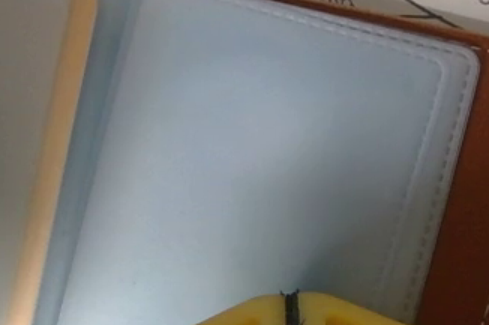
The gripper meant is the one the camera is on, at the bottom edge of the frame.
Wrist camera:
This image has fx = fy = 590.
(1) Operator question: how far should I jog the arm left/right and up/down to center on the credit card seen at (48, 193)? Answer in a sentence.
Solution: Aligning the claw with the credit card seen at (48, 193) in the gripper's frame takes 1.8 inches to the left and 0.4 inches up.
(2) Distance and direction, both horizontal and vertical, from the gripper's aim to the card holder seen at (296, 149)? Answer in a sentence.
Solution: The planar move that aligns the end effector with the card holder seen at (296, 149) is 0.0 inches to the right and 1.0 inches up.
